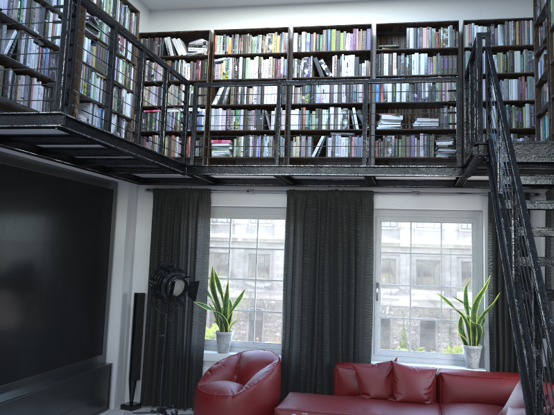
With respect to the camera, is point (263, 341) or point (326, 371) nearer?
point (326, 371)

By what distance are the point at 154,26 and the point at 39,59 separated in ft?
8.94

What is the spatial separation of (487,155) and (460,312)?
93.8 inches

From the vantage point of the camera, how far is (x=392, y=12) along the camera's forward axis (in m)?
6.67

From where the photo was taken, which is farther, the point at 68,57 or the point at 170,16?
the point at 170,16

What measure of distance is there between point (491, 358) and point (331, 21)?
156 inches

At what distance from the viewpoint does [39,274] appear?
5.50 metres

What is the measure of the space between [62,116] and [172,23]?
372cm

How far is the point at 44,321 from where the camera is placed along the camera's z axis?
5.61m

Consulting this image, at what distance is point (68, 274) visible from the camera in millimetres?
5976

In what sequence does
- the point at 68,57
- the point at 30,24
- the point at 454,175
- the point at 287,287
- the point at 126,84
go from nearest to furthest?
the point at 68,57 < the point at 30,24 < the point at 454,175 < the point at 126,84 < the point at 287,287

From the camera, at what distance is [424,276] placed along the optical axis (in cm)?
651

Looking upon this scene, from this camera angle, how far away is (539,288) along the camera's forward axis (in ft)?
8.52

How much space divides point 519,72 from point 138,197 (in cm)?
436

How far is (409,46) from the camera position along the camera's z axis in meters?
6.34

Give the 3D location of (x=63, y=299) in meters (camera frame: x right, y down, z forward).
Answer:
(-2.01, 0.86, 5.90)

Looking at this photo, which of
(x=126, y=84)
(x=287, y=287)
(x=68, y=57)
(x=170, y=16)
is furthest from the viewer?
(x=170, y=16)

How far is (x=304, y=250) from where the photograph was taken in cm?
653

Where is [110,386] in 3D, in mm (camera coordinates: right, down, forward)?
(-1762, 1899, 6688)

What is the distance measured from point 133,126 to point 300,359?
10.3 ft

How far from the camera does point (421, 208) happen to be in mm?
6427

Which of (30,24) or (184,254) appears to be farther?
(184,254)

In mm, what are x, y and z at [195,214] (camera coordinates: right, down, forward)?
(-902, 74, 6831)
